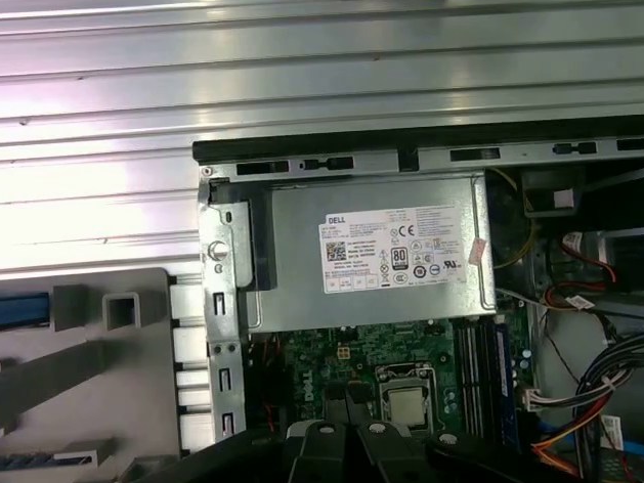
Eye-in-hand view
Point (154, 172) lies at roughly 376 mm from the camera.
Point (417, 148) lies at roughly 214 mm from the camera.
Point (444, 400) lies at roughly 355 mm from the camera.
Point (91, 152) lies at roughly 377 mm from the camera.
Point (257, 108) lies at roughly 381 mm from the camera.
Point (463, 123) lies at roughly 384 mm from the camera.
